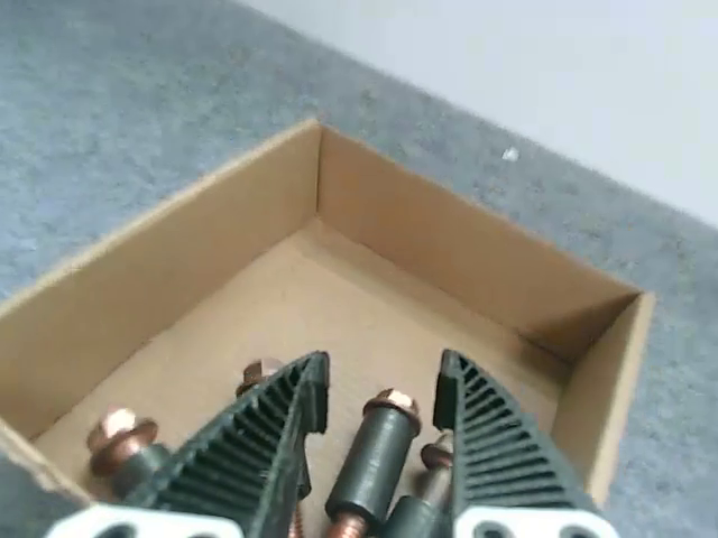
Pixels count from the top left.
- The box at (449,240) and the point at (146,248): which one is nearer to the camera?
= point at (146,248)
- what is distance of the point at (702,209) to the camera
Use inches. Digits only.
= 12.3
- Quick one: how much further out is the point at (82,67) than the point at (367,518) (inches)? Digits only.
= 6.6
- I want to know how far the point at (635,103) is from the point at (645,109). Use inches. Digits only.
= 0.3
- Can you tell if the point at (268,148) is closer to the camera than the point at (645,109)? Answer yes or no.
= Yes
